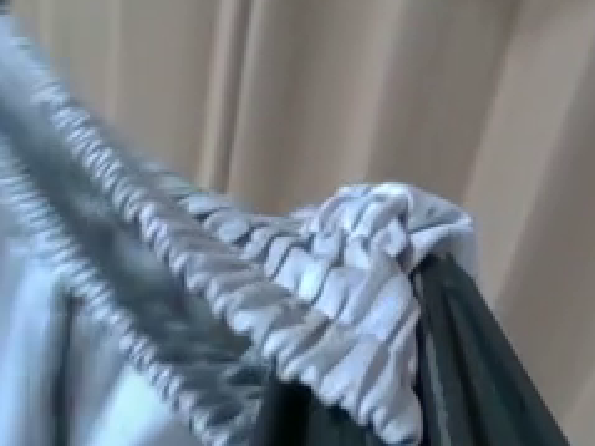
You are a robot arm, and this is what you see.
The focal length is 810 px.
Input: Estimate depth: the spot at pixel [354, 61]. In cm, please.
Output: About 86.9 cm from the camera.
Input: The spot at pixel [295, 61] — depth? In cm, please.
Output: Around 87.3 cm.
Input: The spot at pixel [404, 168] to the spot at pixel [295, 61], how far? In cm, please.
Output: The distance is about 16.1 cm.
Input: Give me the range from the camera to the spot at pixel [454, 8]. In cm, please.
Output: It's about 75.6 cm away.
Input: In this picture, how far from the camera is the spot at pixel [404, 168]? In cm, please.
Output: It's 85.0 cm away.
